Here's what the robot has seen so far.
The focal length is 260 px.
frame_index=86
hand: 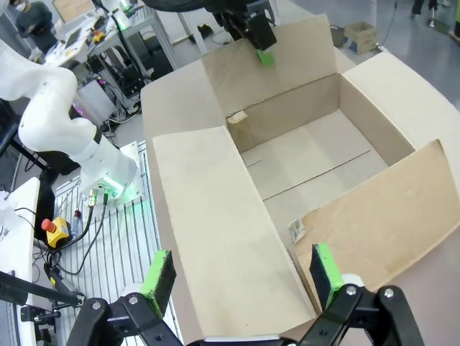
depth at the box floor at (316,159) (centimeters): 47.9
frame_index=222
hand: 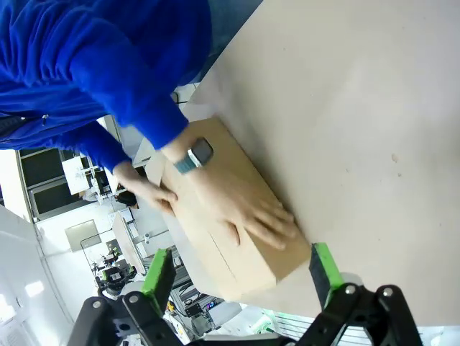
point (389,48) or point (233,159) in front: point (389,48)
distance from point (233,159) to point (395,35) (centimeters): 36.6
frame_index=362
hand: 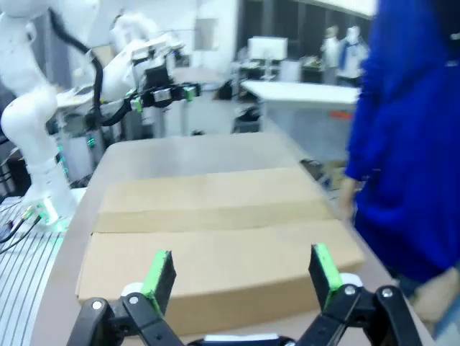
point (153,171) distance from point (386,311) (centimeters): 71.5
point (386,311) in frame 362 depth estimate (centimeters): 7.5
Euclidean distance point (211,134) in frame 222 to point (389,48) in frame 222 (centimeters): 36.9
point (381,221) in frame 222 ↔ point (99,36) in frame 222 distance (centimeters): 50.9
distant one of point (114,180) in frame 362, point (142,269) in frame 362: point (114,180) in frame 362
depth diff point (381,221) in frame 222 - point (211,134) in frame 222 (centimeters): -19.5
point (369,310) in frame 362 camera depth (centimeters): 8.3
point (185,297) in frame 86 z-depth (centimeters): 43.2
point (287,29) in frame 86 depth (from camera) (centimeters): 37.5
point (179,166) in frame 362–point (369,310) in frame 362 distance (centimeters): 70.3
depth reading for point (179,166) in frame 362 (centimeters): 75.4
